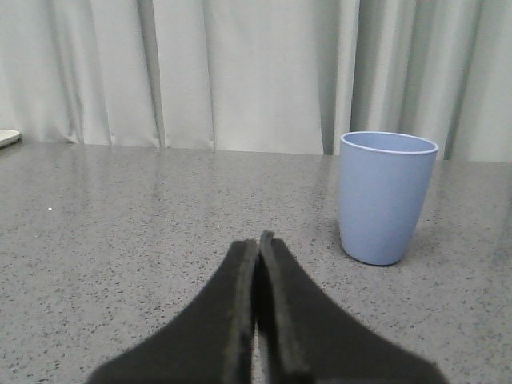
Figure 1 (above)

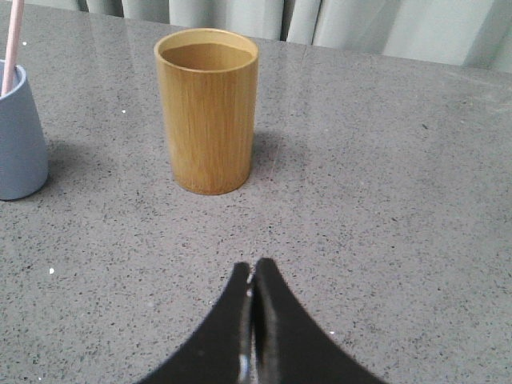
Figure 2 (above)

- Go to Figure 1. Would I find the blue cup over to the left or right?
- Right
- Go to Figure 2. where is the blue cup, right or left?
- Left
